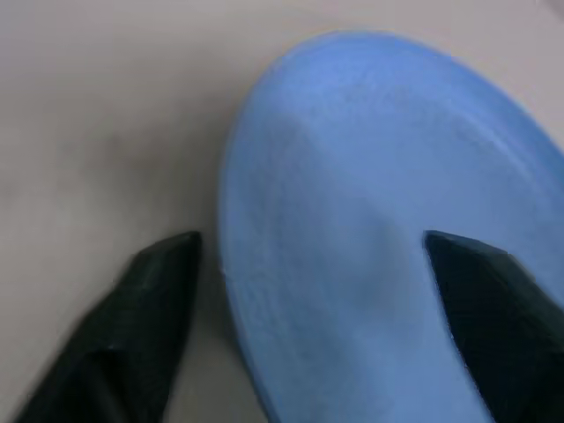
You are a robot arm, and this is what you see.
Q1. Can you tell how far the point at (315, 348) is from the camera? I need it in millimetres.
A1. Approximately 99 millimetres

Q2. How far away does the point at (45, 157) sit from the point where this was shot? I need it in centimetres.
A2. Approximately 9.1 centimetres

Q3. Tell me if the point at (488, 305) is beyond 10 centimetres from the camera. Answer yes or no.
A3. No

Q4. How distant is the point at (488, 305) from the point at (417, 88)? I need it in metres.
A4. Approximately 0.116 metres

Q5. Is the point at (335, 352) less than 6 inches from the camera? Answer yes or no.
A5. Yes

